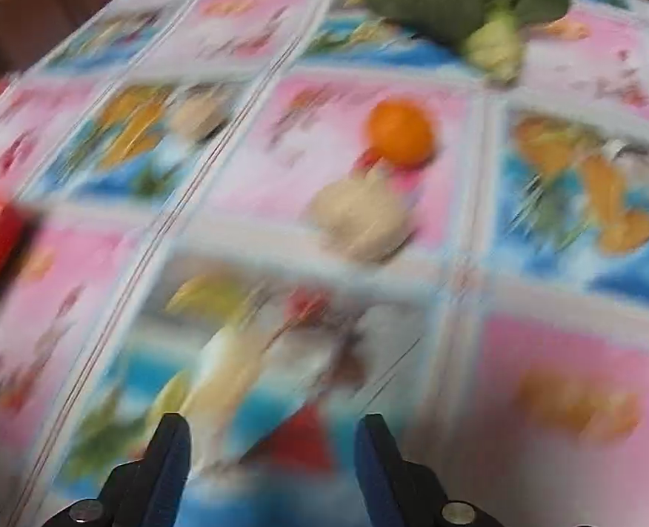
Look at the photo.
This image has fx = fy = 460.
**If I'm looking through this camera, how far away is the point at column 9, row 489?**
14.3 cm

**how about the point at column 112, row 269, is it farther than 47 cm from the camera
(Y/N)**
N

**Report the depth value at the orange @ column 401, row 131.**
19.9 cm

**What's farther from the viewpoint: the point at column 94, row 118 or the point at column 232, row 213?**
the point at column 94, row 118

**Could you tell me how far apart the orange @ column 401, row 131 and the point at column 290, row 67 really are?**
13.3 cm

